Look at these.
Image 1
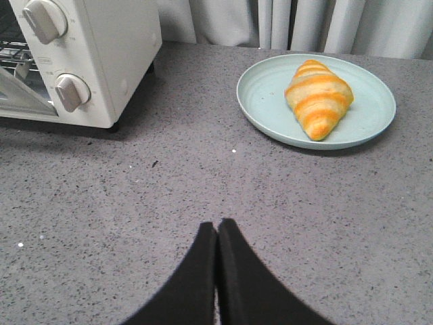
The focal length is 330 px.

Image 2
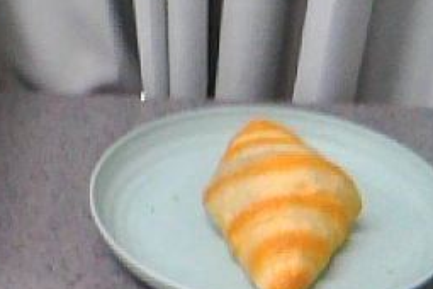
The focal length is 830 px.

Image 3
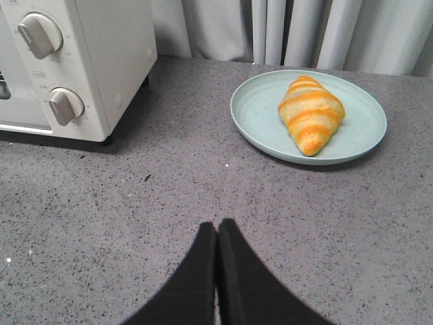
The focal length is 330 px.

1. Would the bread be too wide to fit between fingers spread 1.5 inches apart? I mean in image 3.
yes
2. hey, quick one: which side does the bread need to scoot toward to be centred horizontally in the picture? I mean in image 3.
left
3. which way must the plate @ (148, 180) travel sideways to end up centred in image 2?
right
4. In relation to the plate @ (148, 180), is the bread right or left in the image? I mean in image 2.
right
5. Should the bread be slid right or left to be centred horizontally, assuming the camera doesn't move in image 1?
left
